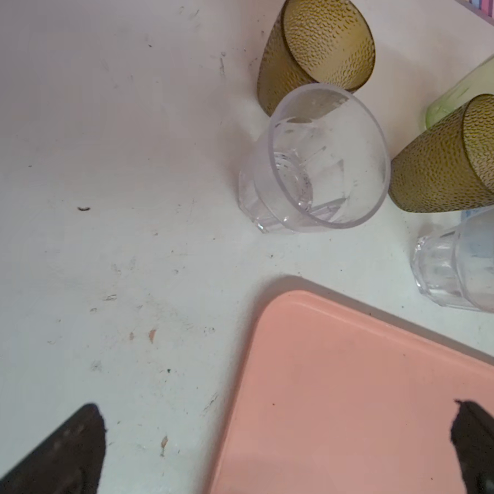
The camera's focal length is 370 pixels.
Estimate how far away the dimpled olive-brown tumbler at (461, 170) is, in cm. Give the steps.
Actual span ≈ 6.8 cm
Edge pixels: (451, 113), (468, 208)
Span in the image = √((468 − 451)² + (208 − 113)²) = 97 px
Distance from the camera = focal length × actual span / span in the image = 370 × 6.8 / 97 = 25.9 cm
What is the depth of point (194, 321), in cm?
25.5
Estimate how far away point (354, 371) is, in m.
0.29
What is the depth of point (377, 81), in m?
0.37
